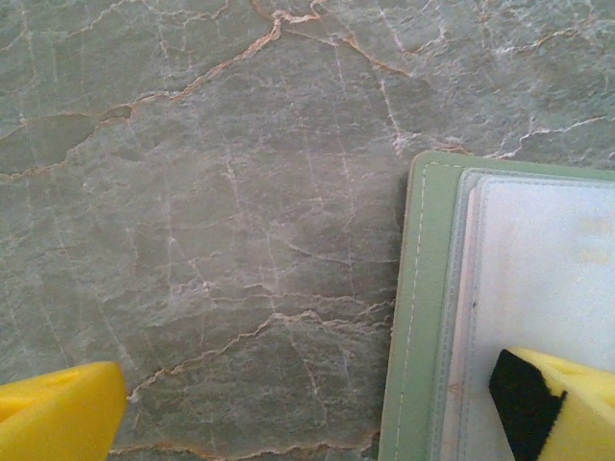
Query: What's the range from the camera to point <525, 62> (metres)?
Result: 0.108 metres
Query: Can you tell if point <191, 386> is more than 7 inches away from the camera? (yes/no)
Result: no
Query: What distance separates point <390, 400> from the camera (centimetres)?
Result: 10.3 centimetres
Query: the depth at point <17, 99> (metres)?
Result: 0.123 metres
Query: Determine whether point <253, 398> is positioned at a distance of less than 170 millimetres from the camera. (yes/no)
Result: yes
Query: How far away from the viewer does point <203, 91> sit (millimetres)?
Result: 117 millimetres
